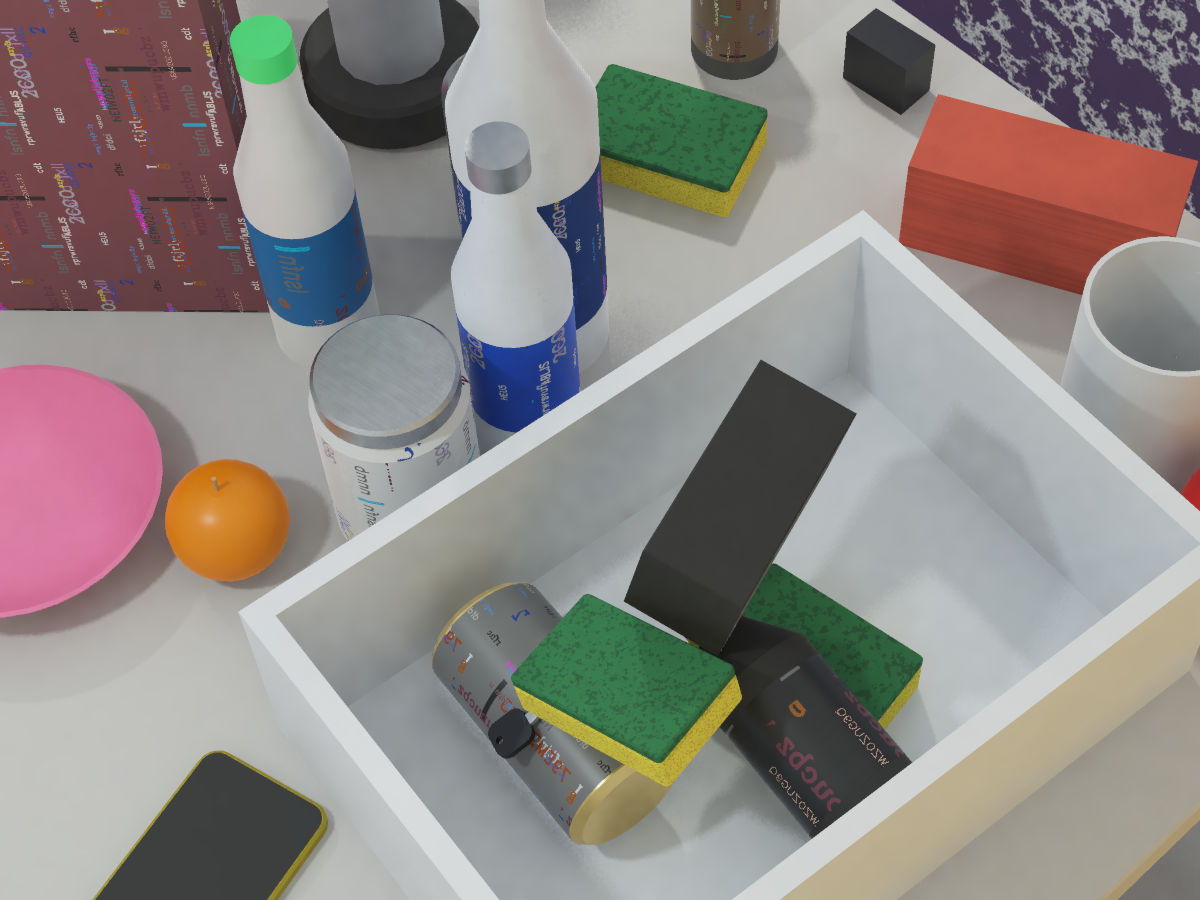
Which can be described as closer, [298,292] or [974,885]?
[974,885]

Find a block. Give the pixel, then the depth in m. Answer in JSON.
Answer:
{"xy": [888, 61], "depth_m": 1.268}

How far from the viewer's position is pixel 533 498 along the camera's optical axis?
1056 mm

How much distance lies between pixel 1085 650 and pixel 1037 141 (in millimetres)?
353

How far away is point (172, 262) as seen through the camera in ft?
3.905

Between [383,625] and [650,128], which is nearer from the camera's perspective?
[383,625]

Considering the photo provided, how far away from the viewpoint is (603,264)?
115.0cm

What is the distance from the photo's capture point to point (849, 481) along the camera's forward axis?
3.754 feet

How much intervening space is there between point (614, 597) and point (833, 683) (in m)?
0.158

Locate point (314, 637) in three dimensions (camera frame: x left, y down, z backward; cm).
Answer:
(13.6, 8.9, -101.2)

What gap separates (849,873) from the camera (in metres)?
0.932

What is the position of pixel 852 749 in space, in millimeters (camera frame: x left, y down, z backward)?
(-115, 137, -972)

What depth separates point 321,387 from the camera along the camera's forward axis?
3.417ft

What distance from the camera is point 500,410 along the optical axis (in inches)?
43.74

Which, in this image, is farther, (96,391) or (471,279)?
(96,391)

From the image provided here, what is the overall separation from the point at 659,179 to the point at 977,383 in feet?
0.872

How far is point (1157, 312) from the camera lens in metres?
1.135

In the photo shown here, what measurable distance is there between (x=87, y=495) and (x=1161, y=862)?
3.152ft
